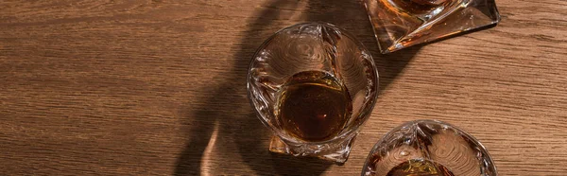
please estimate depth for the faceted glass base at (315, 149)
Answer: 24.4 in
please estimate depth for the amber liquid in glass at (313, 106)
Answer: 25.4 in
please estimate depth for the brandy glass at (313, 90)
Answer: 25.4 in
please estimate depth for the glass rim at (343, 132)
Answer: 23.4 in
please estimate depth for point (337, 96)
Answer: 25.1 in
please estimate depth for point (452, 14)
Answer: 25.3 in
